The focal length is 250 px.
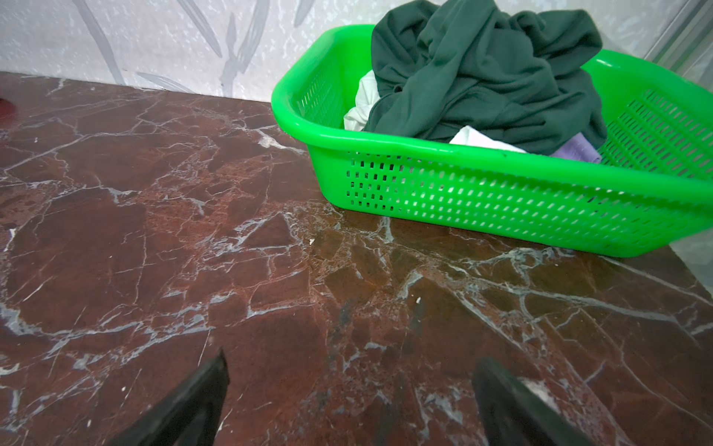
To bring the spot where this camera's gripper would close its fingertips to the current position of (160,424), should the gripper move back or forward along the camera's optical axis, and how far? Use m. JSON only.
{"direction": "back", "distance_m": 0.031}

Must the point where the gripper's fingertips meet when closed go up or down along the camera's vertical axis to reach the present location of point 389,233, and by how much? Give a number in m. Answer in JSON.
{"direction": "up", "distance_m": 0.042}

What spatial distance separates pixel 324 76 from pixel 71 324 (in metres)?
0.29

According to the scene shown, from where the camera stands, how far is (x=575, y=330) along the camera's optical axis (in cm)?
18.6

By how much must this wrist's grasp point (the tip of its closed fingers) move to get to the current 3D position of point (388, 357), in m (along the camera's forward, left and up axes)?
(0.075, -0.029, -0.033)

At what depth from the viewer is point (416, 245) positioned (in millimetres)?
230

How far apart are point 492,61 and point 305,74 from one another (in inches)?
6.04

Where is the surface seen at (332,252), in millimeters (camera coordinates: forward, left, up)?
(221, 13, -23)

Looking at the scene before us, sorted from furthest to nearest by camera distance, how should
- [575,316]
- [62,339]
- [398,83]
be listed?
1. [398,83]
2. [575,316]
3. [62,339]

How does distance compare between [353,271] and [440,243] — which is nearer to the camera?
[353,271]

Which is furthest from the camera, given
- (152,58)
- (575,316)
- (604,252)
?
(152,58)

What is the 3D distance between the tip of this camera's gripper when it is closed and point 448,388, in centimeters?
10.4

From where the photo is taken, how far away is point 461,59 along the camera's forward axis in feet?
0.64

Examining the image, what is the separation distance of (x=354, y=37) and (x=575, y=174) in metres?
0.29

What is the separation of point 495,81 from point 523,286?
0.15 meters

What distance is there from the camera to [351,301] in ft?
0.63

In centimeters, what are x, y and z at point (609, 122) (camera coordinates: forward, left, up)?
(29.9, -31.4, 11.5)

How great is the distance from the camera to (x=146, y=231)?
0.23 metres

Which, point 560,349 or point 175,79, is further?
point 175,79

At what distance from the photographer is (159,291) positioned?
19.2 cm

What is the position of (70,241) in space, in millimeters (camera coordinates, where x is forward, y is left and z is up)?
(217, 241, -14)

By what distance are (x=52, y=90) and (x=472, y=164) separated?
0.61m

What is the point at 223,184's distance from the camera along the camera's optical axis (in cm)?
27.1

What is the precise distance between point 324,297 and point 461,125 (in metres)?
0.18

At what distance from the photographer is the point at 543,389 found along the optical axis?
0.527ft

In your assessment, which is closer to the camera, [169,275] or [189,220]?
[169,275]

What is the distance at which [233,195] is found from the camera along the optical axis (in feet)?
0.86
